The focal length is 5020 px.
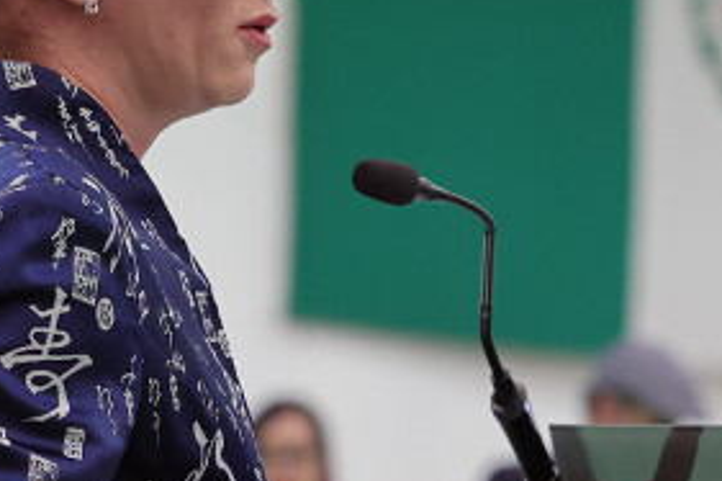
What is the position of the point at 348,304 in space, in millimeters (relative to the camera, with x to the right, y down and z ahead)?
(-35, 176, 13785)

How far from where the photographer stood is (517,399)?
3.52 metres

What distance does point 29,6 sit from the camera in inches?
110

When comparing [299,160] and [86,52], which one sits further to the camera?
[299,160]

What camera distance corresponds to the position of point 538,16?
47.3ft

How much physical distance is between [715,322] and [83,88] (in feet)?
41.4

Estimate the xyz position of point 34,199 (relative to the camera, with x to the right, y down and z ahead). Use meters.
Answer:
(-0.16, -0.02, 2.47)

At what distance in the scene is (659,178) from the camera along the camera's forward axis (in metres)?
15.1

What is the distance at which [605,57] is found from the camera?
14.7m

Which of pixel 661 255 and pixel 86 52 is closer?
pixel 86 52

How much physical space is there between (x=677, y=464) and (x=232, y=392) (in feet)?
3.19

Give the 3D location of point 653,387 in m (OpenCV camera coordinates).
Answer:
(0.55, 0.27, 9.33)

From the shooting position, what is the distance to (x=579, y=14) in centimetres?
1465

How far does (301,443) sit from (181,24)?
6.79 meters

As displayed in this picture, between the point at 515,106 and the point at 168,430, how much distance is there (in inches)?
460

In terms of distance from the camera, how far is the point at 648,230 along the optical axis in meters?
15.0

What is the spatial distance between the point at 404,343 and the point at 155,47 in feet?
37.4

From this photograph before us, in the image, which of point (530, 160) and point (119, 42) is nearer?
point (119, 42)

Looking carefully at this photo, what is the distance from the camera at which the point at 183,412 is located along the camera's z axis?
255cm

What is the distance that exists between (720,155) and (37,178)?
12945 millimetres

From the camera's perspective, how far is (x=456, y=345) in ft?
47.2
